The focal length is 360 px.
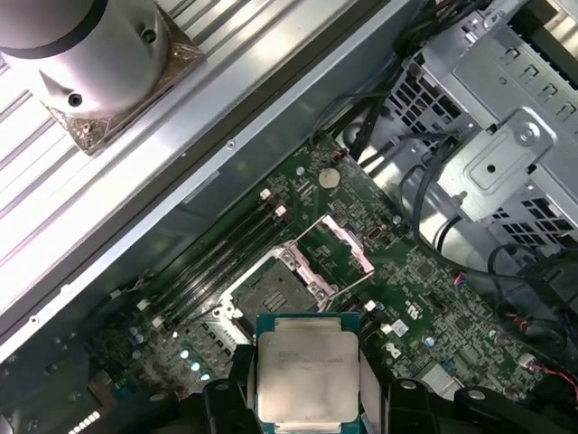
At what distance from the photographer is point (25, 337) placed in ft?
0.608

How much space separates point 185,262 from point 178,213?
4.14 inches

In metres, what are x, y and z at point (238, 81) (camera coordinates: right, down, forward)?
(-0.049, -0.142, 0.364)

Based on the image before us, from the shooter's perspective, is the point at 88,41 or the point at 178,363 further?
the point at 178,363

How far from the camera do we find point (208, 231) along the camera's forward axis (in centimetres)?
33.4

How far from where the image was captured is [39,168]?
0.360 m

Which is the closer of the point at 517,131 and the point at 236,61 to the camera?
the point at 517,131

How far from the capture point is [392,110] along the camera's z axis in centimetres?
34.7

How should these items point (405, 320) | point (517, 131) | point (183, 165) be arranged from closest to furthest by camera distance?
point (183, 165)
point (517, 131)
point (405, 320)

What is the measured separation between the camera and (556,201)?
0.836 ft

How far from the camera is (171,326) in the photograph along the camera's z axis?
1.063ft

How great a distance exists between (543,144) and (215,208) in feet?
0.828

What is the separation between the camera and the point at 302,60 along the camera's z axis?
7.54 inches

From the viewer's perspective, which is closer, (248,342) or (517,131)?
(517,131)

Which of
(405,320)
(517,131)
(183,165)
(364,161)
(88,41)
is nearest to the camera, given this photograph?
(183,165)

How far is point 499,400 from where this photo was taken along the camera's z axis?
102 millimetres

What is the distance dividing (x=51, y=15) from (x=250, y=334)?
0.293m

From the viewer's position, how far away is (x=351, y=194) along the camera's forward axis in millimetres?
337

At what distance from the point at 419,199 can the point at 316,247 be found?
102 mm

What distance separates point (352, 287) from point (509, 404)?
23.0 cm

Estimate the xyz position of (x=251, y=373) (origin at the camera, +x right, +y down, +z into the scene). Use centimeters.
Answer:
(-1.3, 5.8, 13.6)

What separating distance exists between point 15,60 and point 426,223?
0.379 metres

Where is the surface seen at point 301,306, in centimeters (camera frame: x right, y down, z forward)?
(1.3, 7.7, 32.6)
